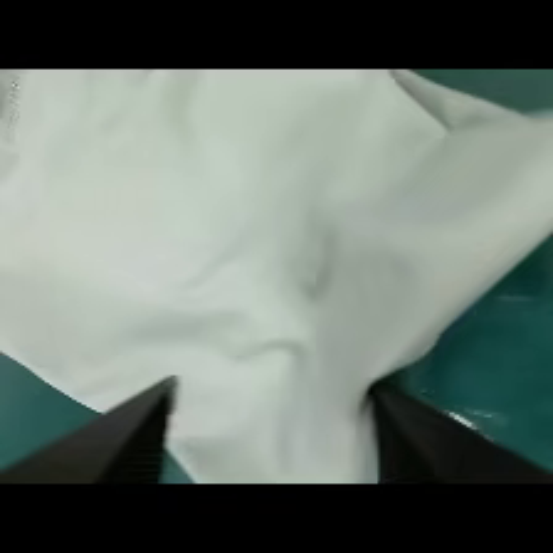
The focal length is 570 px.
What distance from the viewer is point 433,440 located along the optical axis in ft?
0.40

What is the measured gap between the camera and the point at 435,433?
123mm

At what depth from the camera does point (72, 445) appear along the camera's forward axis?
4.77 inches

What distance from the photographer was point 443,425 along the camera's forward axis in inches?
4.96

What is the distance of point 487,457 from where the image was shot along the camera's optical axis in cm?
11.0

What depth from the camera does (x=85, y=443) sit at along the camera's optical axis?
0.12m

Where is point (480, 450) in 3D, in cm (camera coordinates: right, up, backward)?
(4.8, -2.9, -11.3)

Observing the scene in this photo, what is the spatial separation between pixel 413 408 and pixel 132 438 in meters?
0.07

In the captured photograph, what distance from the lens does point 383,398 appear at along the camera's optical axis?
0.15 meters

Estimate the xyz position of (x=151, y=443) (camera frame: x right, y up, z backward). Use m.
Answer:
(-0.023, -0.036, -0.148)

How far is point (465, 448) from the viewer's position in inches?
4.53

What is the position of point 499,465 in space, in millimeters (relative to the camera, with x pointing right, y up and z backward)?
(49, -30, -107)

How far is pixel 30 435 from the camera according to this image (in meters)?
0.36
